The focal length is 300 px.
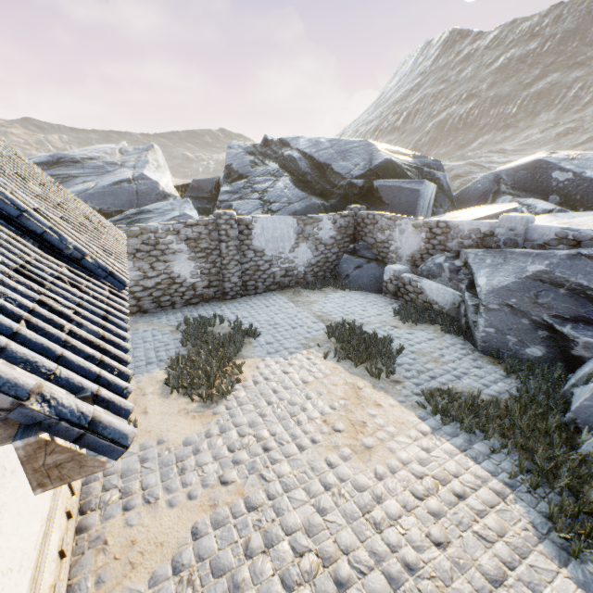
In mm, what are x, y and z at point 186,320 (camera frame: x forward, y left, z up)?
(9219, 3414, -735)

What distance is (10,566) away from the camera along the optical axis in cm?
236

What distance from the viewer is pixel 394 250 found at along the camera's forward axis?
466 inches

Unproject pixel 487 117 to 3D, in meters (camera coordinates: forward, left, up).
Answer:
(64.88, -41.86, 39.23)

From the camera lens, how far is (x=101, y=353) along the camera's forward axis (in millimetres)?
1748

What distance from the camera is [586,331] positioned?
634cm

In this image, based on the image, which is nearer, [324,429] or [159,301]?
[324,429]

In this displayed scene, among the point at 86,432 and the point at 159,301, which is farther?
the point at 159,301

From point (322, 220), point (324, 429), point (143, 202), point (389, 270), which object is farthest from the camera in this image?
point (143, 202)

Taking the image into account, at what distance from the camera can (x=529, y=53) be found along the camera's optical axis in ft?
218

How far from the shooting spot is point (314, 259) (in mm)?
12797

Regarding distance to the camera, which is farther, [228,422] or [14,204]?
[228,422]

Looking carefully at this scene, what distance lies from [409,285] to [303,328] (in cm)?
436

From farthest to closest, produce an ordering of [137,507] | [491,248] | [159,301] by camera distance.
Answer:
1. [159,301]
2. [491,248]
3. [137,507]

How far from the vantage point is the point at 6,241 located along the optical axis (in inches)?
86.6

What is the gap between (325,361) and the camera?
7234 millimetres

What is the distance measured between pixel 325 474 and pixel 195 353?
14.1 ft

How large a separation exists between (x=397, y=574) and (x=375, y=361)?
398cm

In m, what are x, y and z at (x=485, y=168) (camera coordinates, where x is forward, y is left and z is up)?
(35.59, -22.75, 15.41)

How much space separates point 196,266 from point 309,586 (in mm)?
9200

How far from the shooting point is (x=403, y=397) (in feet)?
19.6

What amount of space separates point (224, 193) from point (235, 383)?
13.6m

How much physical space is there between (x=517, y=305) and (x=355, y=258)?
22.1 ft
